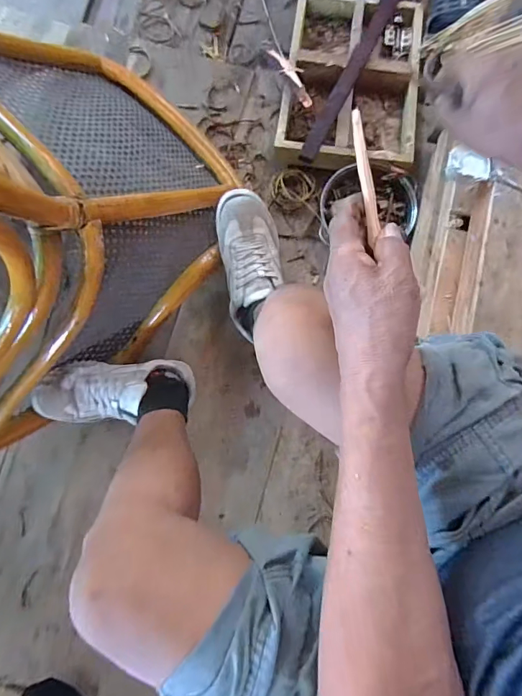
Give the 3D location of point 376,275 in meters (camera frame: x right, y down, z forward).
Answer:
(0.077, -0.048, 0.280)

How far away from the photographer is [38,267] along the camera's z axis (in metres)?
0.470

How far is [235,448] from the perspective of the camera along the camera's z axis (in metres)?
0.800

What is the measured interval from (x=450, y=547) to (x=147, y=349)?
61.0 cm

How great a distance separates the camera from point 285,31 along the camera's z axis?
2.821 feet

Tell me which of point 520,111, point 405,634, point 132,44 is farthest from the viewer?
point 132,44

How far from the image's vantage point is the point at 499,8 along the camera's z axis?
489mm

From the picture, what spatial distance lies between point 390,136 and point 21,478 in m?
0.933

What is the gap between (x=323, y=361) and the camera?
0.329 meters

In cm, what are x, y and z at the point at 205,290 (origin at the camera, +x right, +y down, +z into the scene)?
(-10.1, -10.9, 79.7)

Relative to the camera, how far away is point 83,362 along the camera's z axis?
721mm

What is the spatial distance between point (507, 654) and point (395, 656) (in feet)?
0.212

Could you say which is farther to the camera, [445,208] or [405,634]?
[445,208]

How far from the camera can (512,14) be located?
46.7 centimetres

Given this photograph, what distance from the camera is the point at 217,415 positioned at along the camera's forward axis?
806 millimetres

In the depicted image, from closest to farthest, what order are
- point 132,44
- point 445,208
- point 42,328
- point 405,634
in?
point 405,634, point 42,328, point 445,208, point 132,44

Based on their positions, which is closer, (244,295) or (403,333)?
(403,333)

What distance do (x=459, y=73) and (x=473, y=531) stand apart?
0.348m

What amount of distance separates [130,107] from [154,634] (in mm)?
793

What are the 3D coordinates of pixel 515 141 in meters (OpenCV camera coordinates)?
(0.187, -0.152, 0.298)

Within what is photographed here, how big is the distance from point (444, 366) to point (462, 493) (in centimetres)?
9.5

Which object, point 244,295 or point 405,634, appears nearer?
point 405,634

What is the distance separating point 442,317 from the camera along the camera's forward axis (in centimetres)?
57.3
